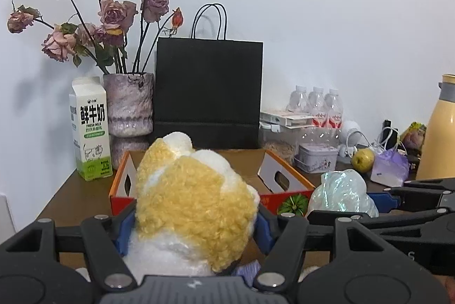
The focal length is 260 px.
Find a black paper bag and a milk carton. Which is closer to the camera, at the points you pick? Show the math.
Black paper bag: at (207, 90), depth ≈ 60.8 cm
Milk carton: at (88, 103), depth ≈ 53.6 cm
Comparison: 53.6 < 60.8
Closer to the camera: milk carton
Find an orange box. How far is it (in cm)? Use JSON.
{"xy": [269, 174], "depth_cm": 57.4}
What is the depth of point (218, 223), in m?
0.105
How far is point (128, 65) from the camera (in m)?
0.667
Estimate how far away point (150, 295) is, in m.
0.054
